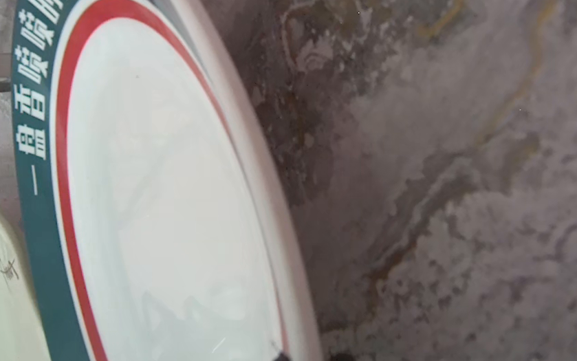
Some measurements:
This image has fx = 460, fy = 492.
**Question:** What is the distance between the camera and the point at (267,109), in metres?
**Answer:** approximately 0.122 metres

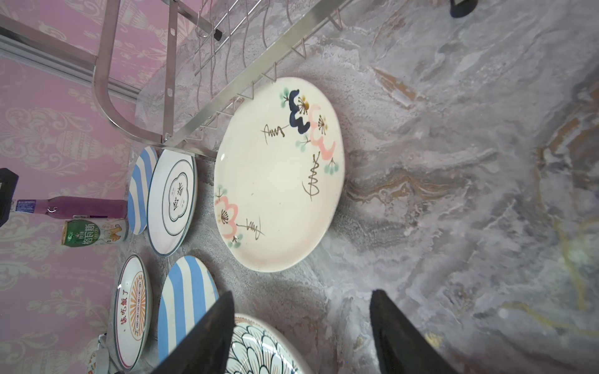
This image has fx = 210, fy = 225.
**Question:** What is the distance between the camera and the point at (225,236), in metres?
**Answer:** approximately 0.267 metres

